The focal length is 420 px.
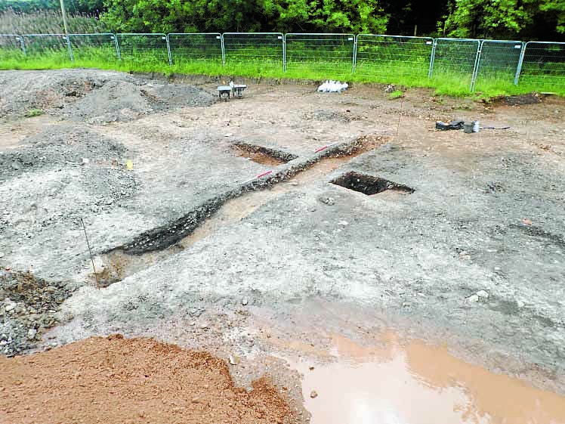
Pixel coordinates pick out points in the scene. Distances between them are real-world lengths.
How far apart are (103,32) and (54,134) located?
43.8ft

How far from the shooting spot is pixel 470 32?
14.4 metres

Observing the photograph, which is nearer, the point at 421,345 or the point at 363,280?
the point at 421,345

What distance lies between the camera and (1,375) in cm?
328

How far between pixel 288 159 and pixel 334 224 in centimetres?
279

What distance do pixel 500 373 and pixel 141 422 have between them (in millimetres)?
2788

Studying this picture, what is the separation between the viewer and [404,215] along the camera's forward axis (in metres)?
5.82

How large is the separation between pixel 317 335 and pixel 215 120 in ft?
25.8

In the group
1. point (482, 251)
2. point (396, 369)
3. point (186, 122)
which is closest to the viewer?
point (396, 369)

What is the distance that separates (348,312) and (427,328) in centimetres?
73

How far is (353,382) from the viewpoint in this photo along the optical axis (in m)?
3.39

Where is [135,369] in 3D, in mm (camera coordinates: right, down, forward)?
(-1174, 1262, 3359)

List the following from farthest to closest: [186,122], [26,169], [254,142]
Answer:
1. [186,122]
2. [254,142]
3. [26,169]

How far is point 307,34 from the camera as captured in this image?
1449cm

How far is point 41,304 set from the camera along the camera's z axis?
13.7ft

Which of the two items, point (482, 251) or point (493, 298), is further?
point (482, 251)

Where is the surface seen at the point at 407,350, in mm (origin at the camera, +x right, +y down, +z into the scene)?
(1091, 1207, 3670)

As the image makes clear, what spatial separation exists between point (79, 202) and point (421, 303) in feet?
15.9

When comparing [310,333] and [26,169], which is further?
[26,169]

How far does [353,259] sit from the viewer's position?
4.86m

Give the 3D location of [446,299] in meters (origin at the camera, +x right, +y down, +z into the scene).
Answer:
(1.64, 0.88, 4.20)

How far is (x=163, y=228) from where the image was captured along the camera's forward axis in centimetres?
557

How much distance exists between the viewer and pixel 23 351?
3.59 meters
